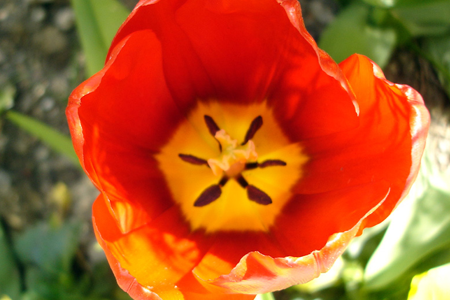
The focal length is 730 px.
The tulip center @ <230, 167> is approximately 34 mm in width.
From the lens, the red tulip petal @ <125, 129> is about 183 mm away.
